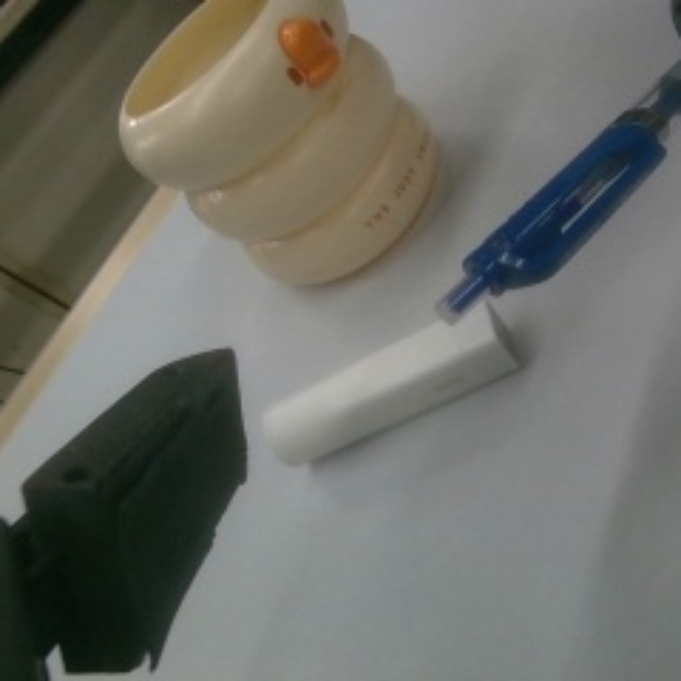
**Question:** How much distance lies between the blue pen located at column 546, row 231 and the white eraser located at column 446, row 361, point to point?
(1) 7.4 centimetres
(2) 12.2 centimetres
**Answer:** 1

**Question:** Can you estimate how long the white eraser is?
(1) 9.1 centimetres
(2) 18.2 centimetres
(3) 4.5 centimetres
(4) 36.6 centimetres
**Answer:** 1

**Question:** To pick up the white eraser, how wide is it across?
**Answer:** 2.4 centimetres.

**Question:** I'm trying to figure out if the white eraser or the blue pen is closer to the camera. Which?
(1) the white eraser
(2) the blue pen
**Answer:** 2

